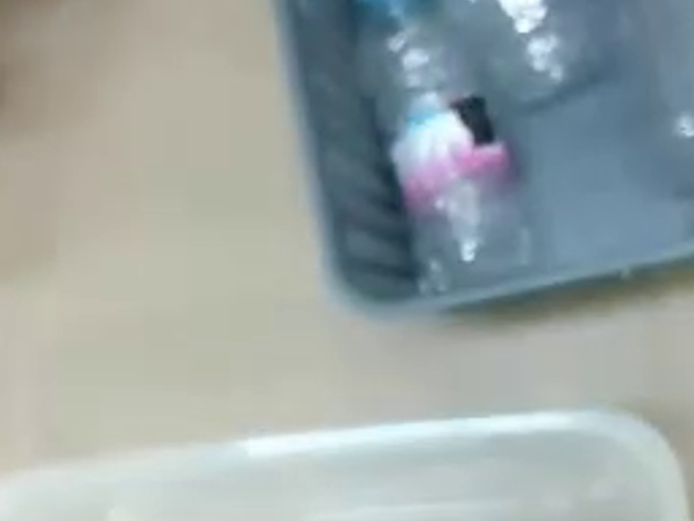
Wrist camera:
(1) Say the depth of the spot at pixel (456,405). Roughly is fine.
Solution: The picture puts the spot at pixel (456,405) at a depth of 48 cm.
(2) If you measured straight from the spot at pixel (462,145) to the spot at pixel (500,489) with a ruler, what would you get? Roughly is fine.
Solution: Measured in 3D, the distance from the spot at pixel (462,145) to the spot at pixel (500,489) is 17 cm.
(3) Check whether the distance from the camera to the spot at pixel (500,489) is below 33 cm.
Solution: No
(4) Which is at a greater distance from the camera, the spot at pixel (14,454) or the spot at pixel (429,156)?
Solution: Comparing how far the spot at pixel (14,454) and the spot at pixel (429,156) are from the camera, the farther is the spot at pixel (14,454).
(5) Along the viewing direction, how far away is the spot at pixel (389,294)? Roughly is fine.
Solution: The depth of the spot at pixel (389,294) is 42 cm.
